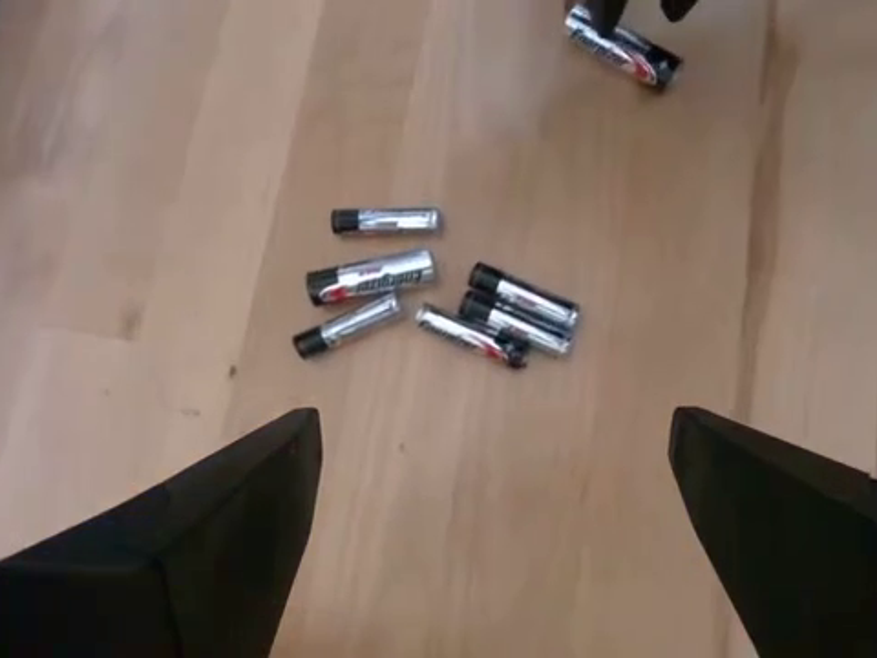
Operator: In the frame, is the slim battery at (547, 307) right or left of the jaws?
Robot: right
Operator: Against the slim battery at (547, 307), is the silver battery at (320, 339) positioned right or left in this shot?
Robot: left
